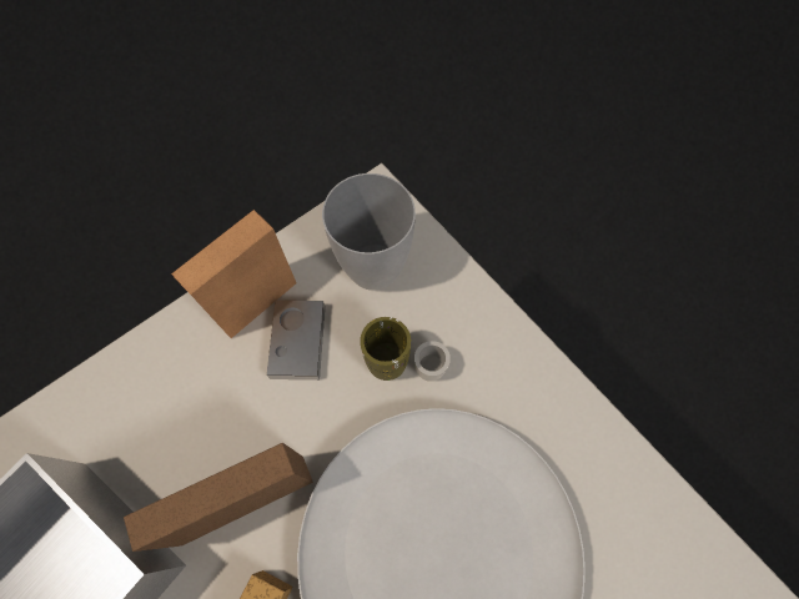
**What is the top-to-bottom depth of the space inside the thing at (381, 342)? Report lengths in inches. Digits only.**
3

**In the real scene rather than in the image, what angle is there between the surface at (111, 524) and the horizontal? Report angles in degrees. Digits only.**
90

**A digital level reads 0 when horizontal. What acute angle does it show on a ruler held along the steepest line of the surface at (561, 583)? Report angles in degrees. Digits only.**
28

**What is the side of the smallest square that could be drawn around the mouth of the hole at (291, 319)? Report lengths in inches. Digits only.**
1

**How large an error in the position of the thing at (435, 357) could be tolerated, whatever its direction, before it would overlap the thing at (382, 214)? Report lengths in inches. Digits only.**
3

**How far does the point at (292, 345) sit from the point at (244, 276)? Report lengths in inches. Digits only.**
4

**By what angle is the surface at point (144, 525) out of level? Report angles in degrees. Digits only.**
0

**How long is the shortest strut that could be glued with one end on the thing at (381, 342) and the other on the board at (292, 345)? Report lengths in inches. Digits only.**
2

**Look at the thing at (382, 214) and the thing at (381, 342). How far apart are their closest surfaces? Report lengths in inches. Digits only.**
2

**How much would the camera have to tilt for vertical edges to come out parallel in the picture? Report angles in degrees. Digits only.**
68

